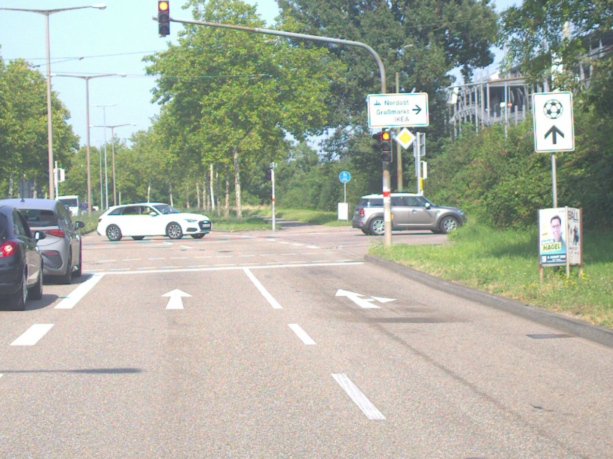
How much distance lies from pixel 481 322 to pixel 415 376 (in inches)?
260

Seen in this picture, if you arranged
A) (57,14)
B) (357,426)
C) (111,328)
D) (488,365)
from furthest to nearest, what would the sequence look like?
(57,14) > (111,328) > (488,365) > (357,426)

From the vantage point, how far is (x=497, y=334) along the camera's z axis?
19349mm

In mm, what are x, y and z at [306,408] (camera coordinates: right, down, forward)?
(-5, 1322, 12323)

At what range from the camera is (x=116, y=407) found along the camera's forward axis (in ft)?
40.8

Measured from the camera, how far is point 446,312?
75.6 ft

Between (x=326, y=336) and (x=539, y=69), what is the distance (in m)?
11.6

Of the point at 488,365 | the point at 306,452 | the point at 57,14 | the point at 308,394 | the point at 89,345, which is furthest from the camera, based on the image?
the point at 57,14

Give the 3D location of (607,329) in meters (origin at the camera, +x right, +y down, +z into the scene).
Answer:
(3.27, 1.08, 18.11)

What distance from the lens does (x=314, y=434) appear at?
36.4ft

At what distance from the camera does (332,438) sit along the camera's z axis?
35.2ft

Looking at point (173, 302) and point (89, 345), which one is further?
point (173, 302)

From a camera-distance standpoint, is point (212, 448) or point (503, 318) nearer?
point (212, 448)

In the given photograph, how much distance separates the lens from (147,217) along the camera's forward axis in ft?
209

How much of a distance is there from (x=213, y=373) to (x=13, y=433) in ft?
13.0

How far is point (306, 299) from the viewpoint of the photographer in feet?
85.6

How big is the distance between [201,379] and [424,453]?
4497 mm

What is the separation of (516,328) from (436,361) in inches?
167

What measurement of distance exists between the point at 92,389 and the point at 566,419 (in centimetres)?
395

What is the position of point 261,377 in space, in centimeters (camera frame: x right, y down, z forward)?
(-40, 129, 1455)

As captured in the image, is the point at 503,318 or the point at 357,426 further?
the point at 503,318

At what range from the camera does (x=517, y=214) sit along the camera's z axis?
148ft

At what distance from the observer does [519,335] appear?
19.4 meters
